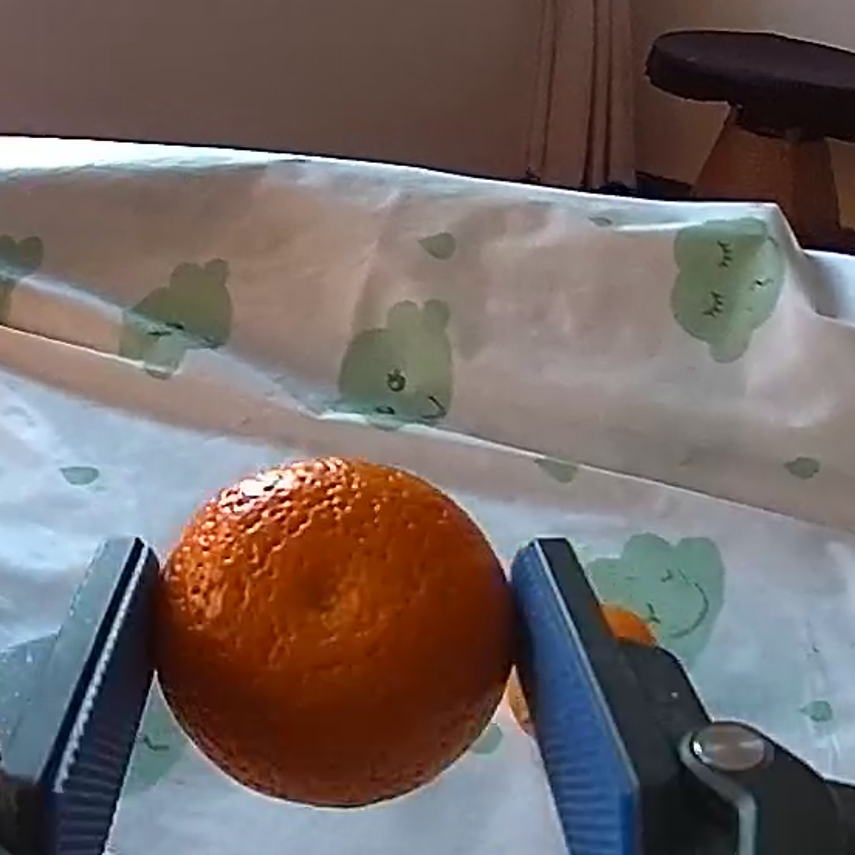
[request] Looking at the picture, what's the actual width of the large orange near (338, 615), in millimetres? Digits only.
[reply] 42
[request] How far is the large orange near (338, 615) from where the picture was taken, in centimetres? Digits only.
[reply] 10.4
